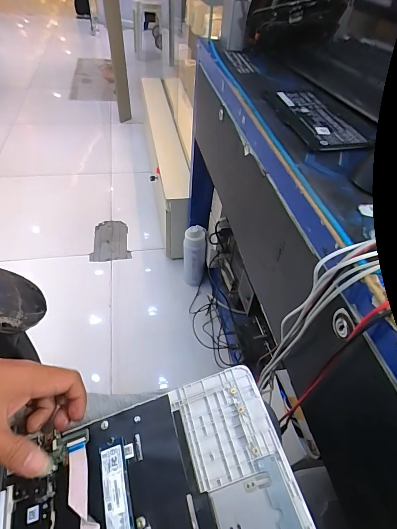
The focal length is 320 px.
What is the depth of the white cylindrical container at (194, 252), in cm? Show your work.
Edge pixels: (194, 225), (194, 286)
Physical span ~ 22.5 cm
Span in the image = 286 - 225 = 61 px
Distance from the camera = focal length * physical span / span in the image = 320 * 22.5 / 61 = 118.0 cm
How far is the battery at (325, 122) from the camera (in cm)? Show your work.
Edge pixels: (269, 99), (371, 145)
Physical span ~ 16.1 cm
Span in the image = sqrt((371 - 269)**2 + (145 - 99)**2) = 112 px
Distance from the camera = focal length * physical span / span in the image = 320 * 16.1 / 112 = 46.0 cm
